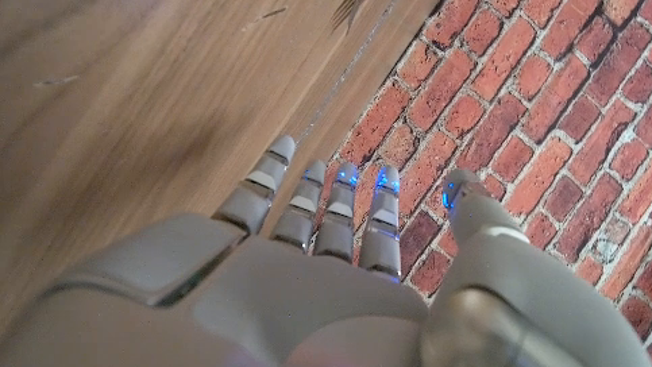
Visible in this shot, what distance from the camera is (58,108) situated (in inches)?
4.66

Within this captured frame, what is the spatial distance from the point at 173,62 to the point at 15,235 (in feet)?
0.292

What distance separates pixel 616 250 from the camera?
57.7 centimetres

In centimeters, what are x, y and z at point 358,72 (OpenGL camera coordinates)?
(4.8, 14.5, -42.2)

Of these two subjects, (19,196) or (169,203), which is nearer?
(19,196)

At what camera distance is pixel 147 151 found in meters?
0.170

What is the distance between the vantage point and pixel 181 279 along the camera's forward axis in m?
0.064

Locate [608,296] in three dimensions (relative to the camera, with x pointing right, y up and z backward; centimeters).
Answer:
(61.6, -22.8, -58.2)

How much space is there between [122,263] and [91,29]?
8.5cm

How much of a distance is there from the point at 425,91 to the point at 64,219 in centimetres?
60.5

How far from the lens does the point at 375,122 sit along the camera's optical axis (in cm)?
62.7

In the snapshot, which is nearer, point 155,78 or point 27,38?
point 27,38

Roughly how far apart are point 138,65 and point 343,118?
397mm

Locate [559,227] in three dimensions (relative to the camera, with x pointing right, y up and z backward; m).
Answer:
(0.502, -0.087, -0.586)

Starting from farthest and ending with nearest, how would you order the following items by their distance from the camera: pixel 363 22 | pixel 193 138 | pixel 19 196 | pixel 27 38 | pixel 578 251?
pixel 578 251 > pixel 363 22 > pixel 193 138 > pixel 19 196 > pixel 27 38

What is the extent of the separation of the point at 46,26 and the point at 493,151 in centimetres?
66.6

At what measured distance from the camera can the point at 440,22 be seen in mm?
619

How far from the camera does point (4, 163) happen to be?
4.56 inches

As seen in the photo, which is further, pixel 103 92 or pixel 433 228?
pixel 433 228

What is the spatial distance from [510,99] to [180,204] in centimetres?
64.6

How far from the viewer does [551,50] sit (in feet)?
1.942

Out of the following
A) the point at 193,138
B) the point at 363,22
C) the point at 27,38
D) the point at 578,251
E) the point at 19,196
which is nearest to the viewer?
the point at 27,38

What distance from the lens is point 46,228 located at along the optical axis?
0.146 m
